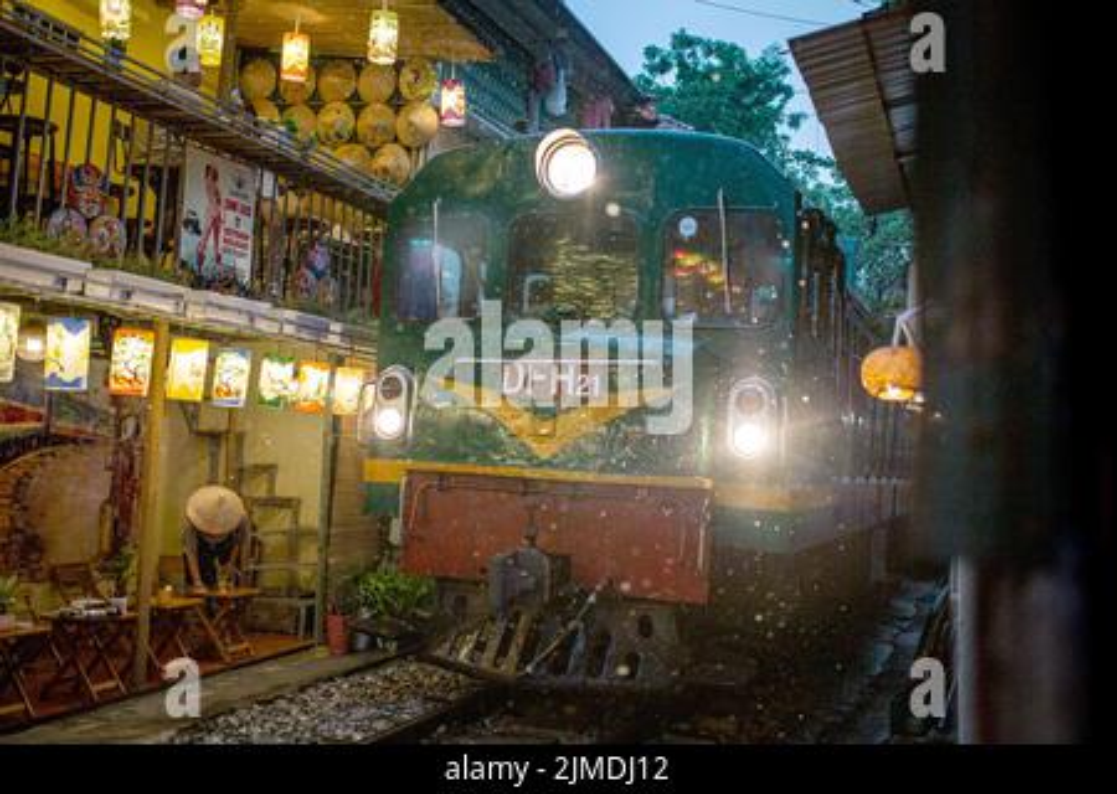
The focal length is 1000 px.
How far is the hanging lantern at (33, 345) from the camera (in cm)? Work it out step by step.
Edges: (31, 323), (31, 362)
Real size ≈ 32.2 cm
Size in pixels = 362 - 323 = 39 px
Distance = focal length · real size / size in pixels = 1000 · 32.2 / 39 = 825.6 cm
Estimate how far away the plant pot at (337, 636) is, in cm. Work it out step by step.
Edges: (337, 613), (337, 655)
Real size ≈ 39.3 cm
Size in pixels = 655 - 613 = 42 px
Distance = focal length · real size / size in pixels = 1000 · 39.3 / 42 = 935.7 cm
